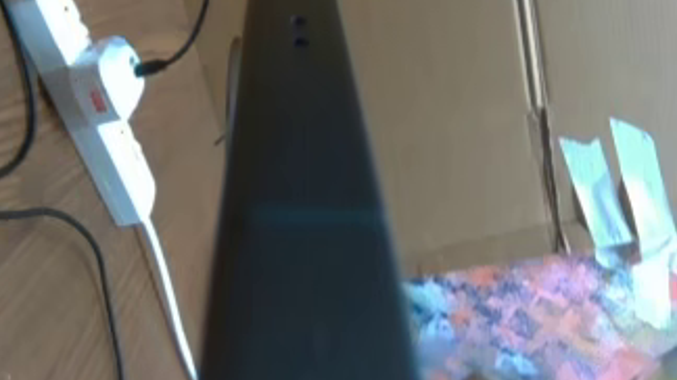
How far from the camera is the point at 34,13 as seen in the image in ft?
1.438

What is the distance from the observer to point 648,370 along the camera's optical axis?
1095mm

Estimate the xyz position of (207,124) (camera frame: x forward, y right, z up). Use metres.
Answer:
(0.890, -0.175, 0.087)

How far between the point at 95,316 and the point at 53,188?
9.9 cm

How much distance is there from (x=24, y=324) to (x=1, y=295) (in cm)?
2.6

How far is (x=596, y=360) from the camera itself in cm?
109.1

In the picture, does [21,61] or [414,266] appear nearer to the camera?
[21,61]

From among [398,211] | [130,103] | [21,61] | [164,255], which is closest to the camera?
[21,61]

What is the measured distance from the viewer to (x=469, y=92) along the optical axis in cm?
94.0

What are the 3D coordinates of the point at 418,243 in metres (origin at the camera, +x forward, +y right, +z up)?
(1.019, 0.116, -0.078)

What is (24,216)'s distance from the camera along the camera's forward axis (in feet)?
1.343

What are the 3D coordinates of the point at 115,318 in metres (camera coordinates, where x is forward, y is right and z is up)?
(0.518, -0.174, -0.100)

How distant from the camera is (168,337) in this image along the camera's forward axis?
2.009ft

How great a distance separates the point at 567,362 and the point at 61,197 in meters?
0.873

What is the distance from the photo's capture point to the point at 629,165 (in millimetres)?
974

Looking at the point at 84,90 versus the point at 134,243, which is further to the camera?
the point at 134,243

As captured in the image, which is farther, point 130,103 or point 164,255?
point 164,255

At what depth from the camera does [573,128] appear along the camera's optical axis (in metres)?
0.956

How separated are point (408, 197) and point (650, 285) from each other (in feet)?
1.258

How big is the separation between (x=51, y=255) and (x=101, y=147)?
0.101 m

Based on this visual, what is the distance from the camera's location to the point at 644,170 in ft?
3.204

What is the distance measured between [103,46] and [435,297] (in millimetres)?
713

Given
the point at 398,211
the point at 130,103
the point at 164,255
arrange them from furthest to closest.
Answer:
the point at 398,211
the point at 164,255
the point at 130,103
